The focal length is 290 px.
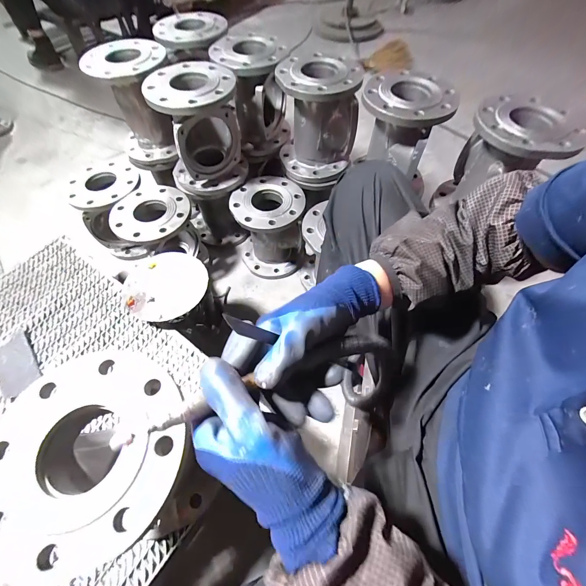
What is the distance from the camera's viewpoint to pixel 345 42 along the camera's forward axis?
156.3 centimetres

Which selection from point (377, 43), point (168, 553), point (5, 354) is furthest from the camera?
point (377, 43)

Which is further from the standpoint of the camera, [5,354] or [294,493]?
[5,354]

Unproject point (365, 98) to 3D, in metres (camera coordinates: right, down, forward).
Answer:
(0.141, -0.379, 0.573)

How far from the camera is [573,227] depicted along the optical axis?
0.735 feet

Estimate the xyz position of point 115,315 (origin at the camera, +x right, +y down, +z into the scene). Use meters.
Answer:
(-0.375, 0.047, 0.620)

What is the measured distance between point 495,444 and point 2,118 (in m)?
1.965

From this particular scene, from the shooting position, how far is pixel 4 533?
0.256m

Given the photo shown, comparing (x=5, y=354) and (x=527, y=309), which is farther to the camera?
(x=5, y=354)

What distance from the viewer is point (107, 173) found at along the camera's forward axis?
80.3cm

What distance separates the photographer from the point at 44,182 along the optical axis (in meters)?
1.164

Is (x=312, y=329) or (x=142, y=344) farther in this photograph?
(x=142, y=344)

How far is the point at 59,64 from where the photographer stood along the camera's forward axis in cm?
157.2

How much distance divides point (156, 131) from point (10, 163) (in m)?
0.861

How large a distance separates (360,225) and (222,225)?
57.9cm

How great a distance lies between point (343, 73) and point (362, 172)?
359 millimetres

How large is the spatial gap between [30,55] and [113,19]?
531mm

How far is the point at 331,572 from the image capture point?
0.568 feet

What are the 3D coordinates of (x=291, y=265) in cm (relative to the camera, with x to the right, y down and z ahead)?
(-0.5, -8.5, 92.5)

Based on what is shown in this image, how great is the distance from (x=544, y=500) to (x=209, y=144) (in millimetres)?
862

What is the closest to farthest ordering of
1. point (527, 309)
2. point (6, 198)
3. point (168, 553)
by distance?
point (527, 309)
point (168, 553)
point (6, 198)

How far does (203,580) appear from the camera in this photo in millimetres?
551

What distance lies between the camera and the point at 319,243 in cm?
68.5
